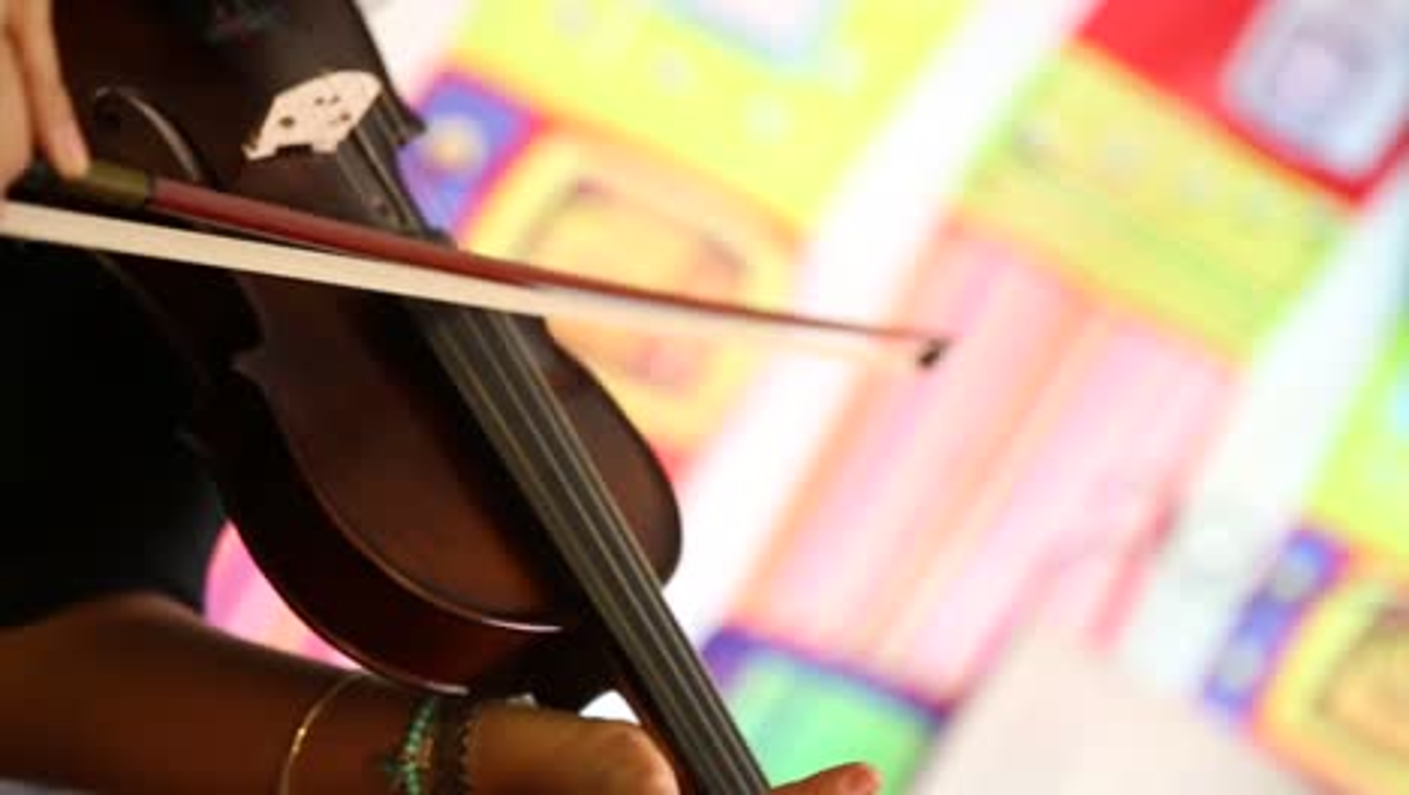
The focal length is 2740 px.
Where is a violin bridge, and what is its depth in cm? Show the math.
Pixel: (314, 115)
Opposite edges: (245, 149), (380, 82)
Span in the image = sqrt((380 - 245)^2 + (149 - 82)^2) = 151 px
Real span: about 4.0 cm
Depth = focal length * real span / span in the image = 2740 * 4.0 / 151 = 72.6 cm
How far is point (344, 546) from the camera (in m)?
0.687
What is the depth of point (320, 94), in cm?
72.4
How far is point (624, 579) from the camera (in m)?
0.698
